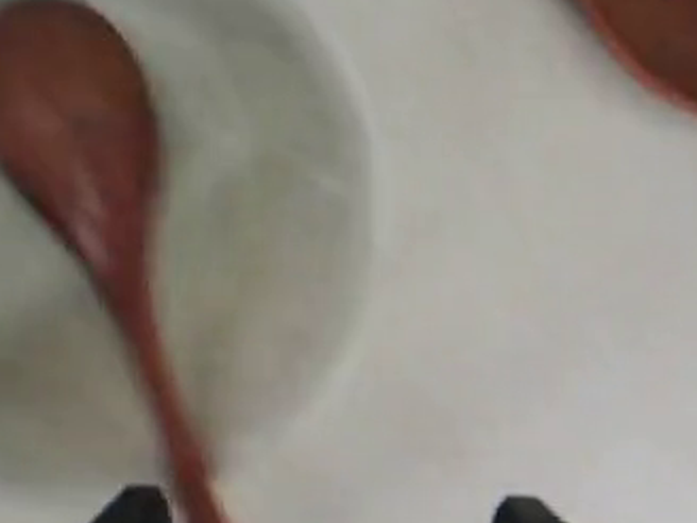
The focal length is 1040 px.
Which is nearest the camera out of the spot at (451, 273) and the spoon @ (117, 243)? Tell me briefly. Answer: It looks like the spoon @ (117, 243) is nearer.
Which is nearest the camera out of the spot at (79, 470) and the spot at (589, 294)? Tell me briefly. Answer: It looks like the spot at (79, 470) is nearer.
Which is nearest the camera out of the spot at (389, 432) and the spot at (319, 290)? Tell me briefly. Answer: It looks like the spot at (319, 290) is nearer.
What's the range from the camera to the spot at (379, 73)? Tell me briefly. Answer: 286 millimetres.
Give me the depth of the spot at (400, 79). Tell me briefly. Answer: Roughly 288 millimetres from the viewpoint.
